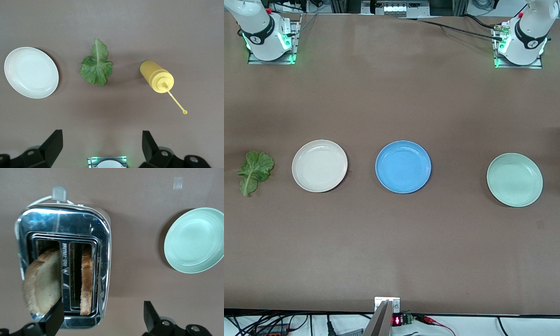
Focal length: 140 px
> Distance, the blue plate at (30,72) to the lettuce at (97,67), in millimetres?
Around 260mm
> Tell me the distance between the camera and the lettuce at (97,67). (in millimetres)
Around 503mm
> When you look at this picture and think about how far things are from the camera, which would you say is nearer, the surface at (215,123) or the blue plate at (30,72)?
The blue plate at (30,72)
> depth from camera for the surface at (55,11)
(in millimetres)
Around 453mm
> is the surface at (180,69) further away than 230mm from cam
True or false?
True
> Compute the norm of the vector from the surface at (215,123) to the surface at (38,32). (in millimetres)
Around 832mm
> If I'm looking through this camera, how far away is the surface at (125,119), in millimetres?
Around 603mm
